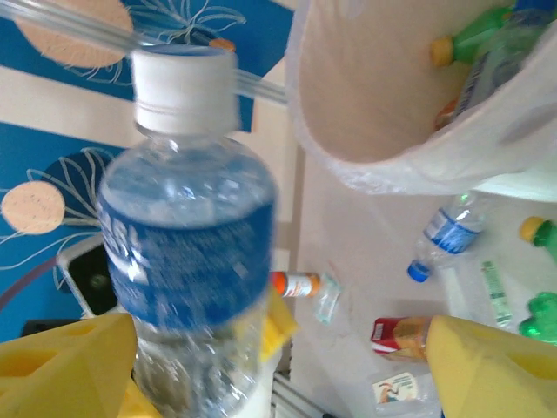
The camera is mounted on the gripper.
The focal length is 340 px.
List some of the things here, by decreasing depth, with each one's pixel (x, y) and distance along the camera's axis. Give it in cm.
- clear plastic container: [473, 283], 45.2 cm
- clear plastic container: [409, 389], 44.6 cm
- clear plastic water bottle: [455, 225], 43.3 cm
- orange bottle: [443, 117], 39.3 cm
- green plastic bottle: [463, 47], 37.2 cm
- white bin: [365, 93], 37.1 cm
- green plastic bottle: [537, 231], 35.9 cm
- green plastic bottle: [542, 324], 32.6 cm
- clear plastic water bottle: [500, 58], 30.7 cm
- white smartphone: [83, 265], 19.3 cm
- clear plastic water bottle: [186, 212], 9.9 cm

